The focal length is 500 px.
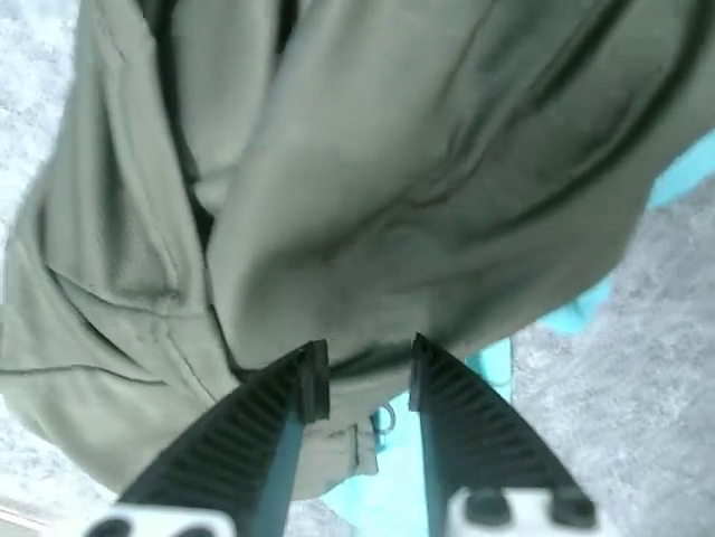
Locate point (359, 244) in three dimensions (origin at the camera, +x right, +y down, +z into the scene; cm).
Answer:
(0.1, -0.6, 12.9)

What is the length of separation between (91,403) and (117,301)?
55 millimetres

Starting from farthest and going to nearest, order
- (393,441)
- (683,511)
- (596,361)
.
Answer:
(683,511), (596,361), (393,441)

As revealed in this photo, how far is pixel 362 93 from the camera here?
0.326 feet

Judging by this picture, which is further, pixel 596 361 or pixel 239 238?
pixel 596 361

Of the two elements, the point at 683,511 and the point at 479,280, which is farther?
the point at 683,511

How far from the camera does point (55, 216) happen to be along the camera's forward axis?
0.138 meters

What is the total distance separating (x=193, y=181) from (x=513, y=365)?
0.443 feet

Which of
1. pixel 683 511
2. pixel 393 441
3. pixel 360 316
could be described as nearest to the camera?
pixel 360 316

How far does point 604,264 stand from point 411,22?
8.3 centimetres

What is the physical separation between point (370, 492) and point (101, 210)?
13.9 cm

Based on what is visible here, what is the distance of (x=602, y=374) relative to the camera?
194 millimetres

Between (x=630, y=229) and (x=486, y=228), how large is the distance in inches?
1.79

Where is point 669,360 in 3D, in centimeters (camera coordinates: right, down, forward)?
(11.9, 3.5, 19.2)

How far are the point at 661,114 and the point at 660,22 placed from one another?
2.1 cm

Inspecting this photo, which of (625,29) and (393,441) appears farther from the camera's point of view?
(393,441)

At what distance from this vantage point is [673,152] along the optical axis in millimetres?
118

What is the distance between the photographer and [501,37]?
0.346 feet

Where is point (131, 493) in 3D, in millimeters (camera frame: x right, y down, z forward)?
(-35, 35, 79)

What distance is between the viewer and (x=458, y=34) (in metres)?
0.100

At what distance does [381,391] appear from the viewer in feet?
0.461

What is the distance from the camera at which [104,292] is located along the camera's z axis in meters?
0.130

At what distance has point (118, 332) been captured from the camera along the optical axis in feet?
0.447
